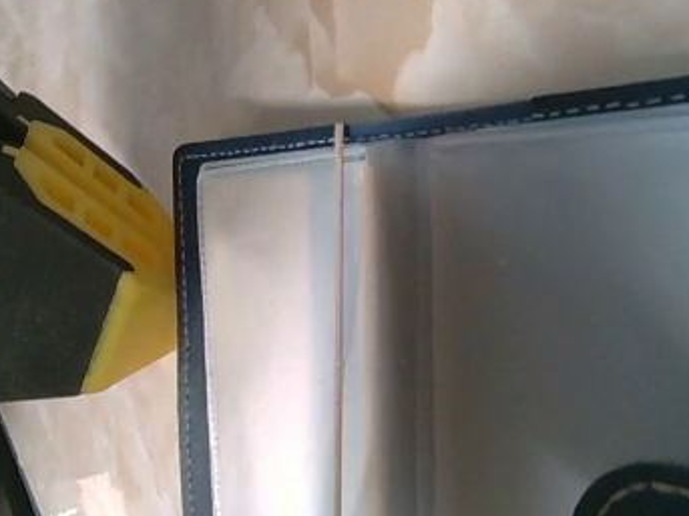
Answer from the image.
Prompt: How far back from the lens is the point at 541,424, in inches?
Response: 4.5 inches

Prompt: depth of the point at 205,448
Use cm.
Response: 17.8 centimeters

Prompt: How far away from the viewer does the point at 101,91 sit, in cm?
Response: 27.1 centimeters

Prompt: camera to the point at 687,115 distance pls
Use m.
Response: 0.095 meters

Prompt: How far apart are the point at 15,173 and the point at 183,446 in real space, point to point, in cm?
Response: 7.2 centimeters

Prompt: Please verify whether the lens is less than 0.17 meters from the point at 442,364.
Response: Yes

